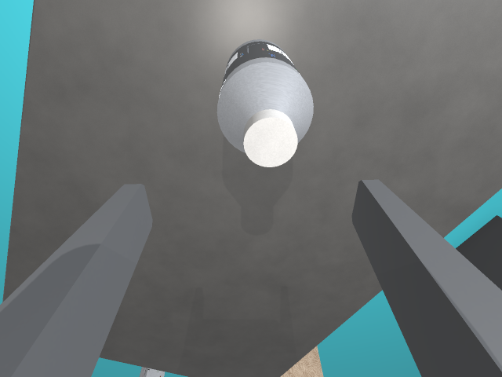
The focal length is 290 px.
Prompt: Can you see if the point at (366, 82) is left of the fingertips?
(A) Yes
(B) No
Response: (B)

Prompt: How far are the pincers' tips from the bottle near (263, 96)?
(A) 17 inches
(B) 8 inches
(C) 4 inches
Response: (C)

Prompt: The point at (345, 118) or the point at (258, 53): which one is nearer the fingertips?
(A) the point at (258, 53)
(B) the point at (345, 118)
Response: (A)

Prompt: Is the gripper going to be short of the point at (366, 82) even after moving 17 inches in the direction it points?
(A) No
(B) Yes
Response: (A)

